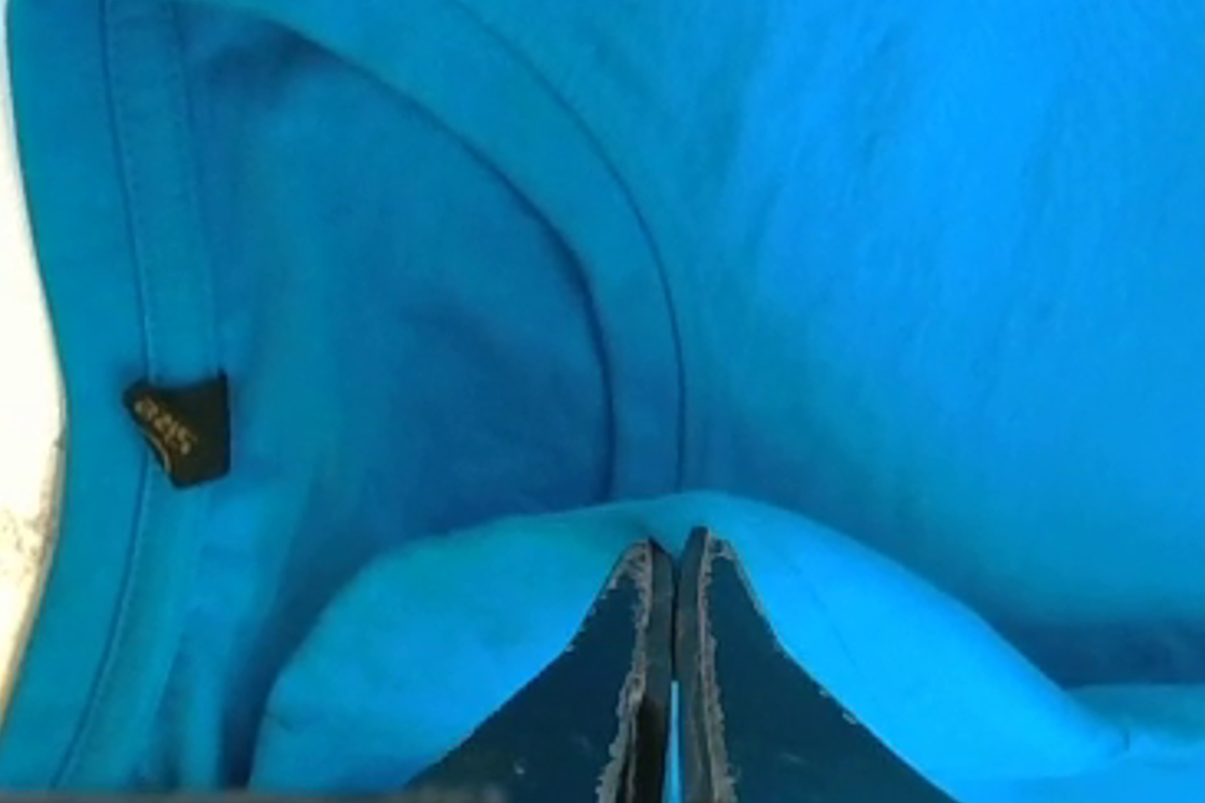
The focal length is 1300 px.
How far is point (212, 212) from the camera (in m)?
0.196
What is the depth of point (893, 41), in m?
0.246
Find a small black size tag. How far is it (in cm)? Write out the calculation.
Position in the image: (186, 422)
Edge pixels: (175, 386), (183, 485)
Apparent span = √((183 - 175)² + (485 - 386)²) = 99 px
Physical span ≈ 1.6 cm
Depth = focal length × physical span / apparent span = 1300 × 1.6 / 99 = 21.0 cm
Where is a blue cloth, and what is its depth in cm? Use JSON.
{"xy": [1061, 110], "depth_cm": 27.2}
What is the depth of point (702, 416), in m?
0.255
